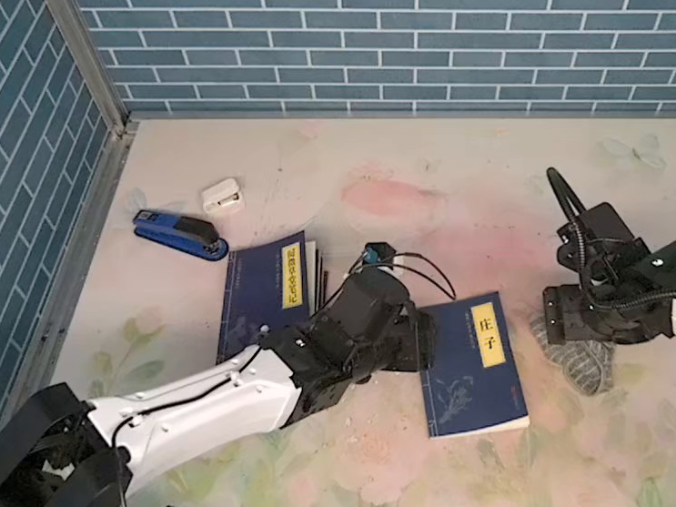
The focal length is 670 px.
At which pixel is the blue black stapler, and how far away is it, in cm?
(196, 236), 102.0 cm
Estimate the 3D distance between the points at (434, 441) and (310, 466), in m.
0.159
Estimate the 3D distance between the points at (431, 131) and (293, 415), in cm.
69.9
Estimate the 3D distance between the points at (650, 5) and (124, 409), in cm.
96.9
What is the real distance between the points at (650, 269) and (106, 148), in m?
1.016
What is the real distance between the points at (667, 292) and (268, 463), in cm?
54.5
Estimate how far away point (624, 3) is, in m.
1.096
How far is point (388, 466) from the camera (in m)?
0.843
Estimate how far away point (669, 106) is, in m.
1.265
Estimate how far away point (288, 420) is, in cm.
60.2
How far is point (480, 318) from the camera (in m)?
0.949
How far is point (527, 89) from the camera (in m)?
1.232
